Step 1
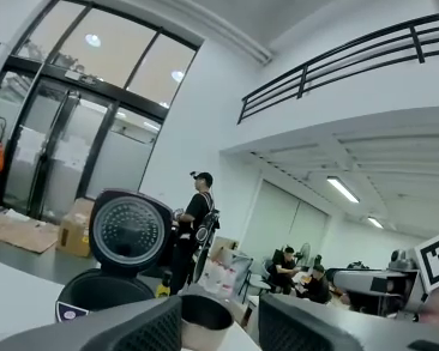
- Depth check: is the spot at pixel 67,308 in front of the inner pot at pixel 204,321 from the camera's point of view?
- Yep
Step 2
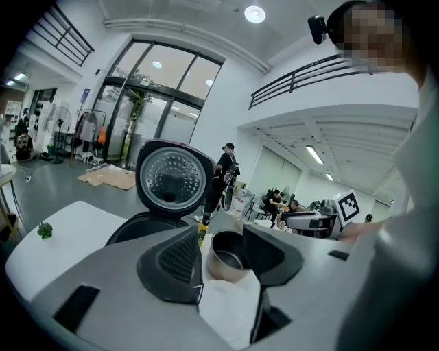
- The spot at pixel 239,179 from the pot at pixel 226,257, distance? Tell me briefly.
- Looks like 3.07m.
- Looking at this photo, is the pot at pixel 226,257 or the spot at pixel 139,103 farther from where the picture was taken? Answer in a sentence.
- It's the spot at pixel 139,103.
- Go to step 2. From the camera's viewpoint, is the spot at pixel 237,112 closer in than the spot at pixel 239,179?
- Yep
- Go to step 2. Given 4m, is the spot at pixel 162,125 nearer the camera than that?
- Yep
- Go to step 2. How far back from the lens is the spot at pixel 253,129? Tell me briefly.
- Around 3.18m.
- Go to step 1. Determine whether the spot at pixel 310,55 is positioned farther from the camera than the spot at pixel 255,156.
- Nope
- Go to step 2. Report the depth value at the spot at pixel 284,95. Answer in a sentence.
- It's 1.60m away.
